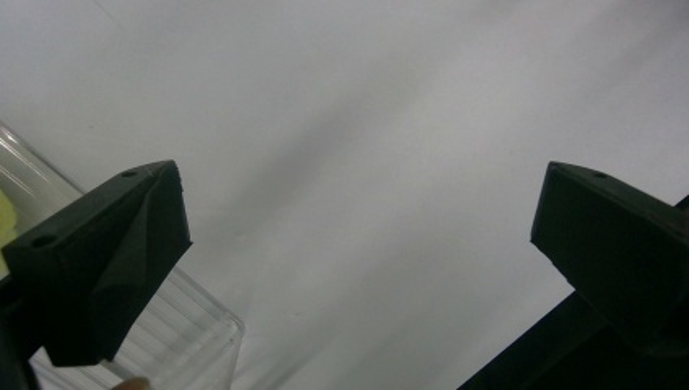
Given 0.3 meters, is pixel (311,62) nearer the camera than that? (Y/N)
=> Y.
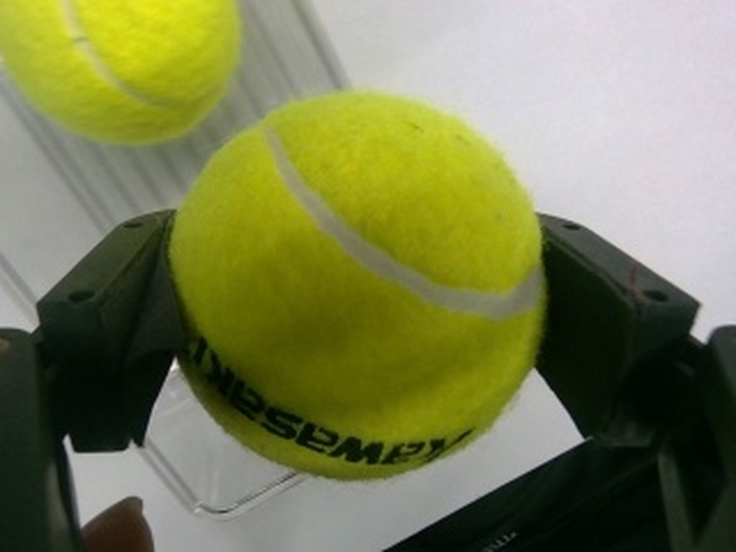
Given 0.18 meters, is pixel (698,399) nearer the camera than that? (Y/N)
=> Y.
